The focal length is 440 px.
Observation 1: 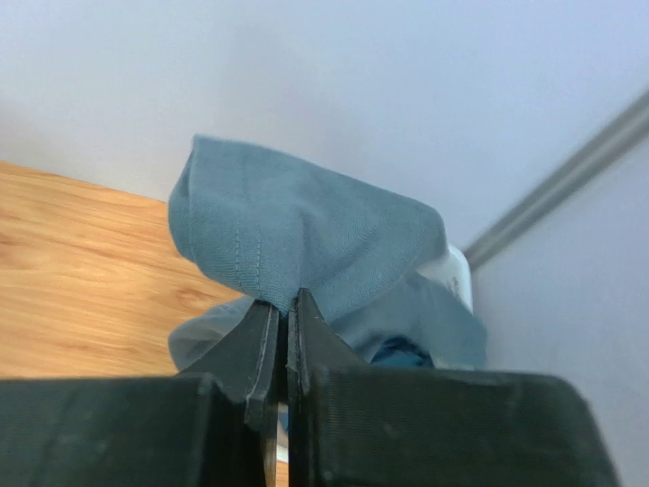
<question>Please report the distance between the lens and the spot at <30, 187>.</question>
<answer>Approximately 65.4 centimetres</answer>
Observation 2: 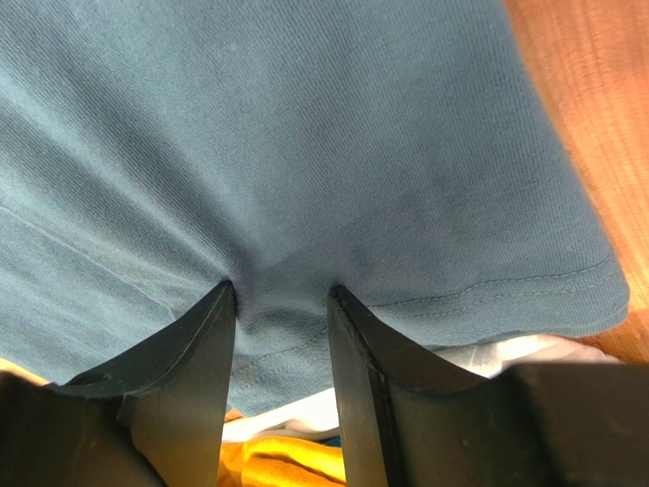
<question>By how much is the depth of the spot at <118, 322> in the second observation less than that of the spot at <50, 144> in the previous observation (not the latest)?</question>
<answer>45.4 centimetres</answer>
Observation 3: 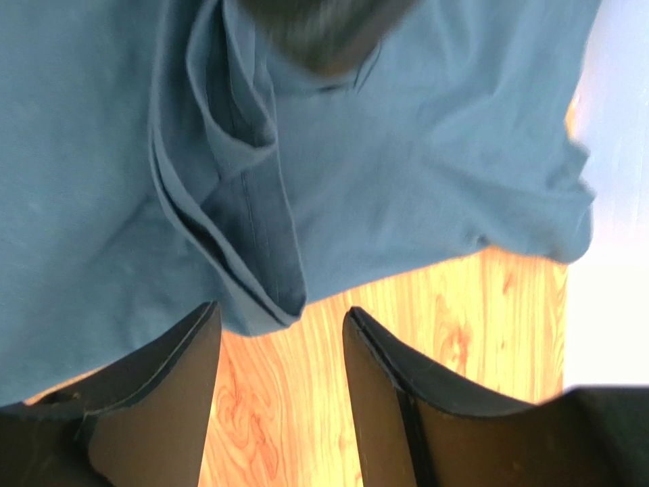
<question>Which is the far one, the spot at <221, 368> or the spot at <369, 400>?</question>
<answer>The spot at <221, 368></answer>
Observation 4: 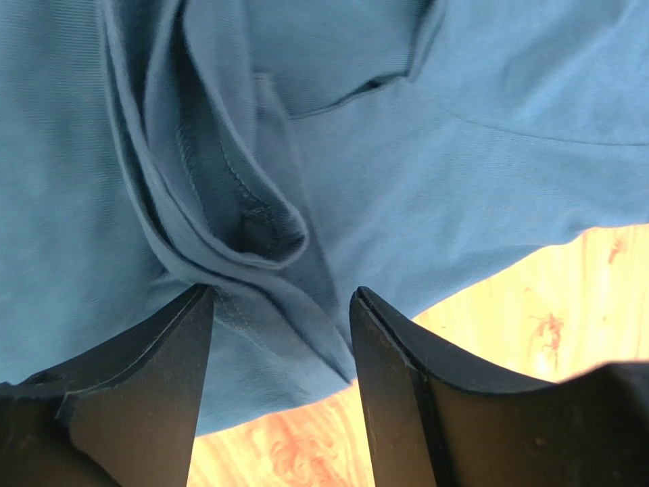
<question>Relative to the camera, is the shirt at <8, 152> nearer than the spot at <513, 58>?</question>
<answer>Yes</answer>
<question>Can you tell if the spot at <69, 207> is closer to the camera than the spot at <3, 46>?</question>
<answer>No</answer>
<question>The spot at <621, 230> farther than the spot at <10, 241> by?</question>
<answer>Approximately 17.9 centimetres</answer>
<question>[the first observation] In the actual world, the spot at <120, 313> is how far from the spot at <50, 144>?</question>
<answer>Approximately 27.8 centimetres</answer>
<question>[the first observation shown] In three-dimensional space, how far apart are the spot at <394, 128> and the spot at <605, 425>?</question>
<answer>Approximately 38.3 centimetres</answer>
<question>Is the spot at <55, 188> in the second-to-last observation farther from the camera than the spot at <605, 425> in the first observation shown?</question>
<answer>No</answer>
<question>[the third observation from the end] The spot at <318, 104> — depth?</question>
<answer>Approximately 10.0 centimetres</answer>
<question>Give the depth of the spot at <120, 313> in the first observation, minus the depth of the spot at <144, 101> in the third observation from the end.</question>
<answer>50.1 centimetres</answer>
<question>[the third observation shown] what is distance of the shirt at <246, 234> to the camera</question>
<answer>Approximately 22.8 centimetres</answer>
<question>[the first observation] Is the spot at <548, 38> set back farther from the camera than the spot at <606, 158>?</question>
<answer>No</answer>
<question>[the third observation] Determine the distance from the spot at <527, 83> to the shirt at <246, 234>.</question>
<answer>Approximately 25.3 centimetres</answer>
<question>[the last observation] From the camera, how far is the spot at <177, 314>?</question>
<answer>Approximately 10.9 centimetres</answer>
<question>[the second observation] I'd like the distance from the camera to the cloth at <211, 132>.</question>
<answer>Approximately 10.6 centimetres</answer>
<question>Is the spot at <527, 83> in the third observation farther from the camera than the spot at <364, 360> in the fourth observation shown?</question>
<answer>Yes</answer>
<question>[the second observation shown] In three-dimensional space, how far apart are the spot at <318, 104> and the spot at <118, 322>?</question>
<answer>Approximately 11.8 centimetres</answer>
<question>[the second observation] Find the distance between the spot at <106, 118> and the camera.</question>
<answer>Approximately 10.1 centimetres</answer>
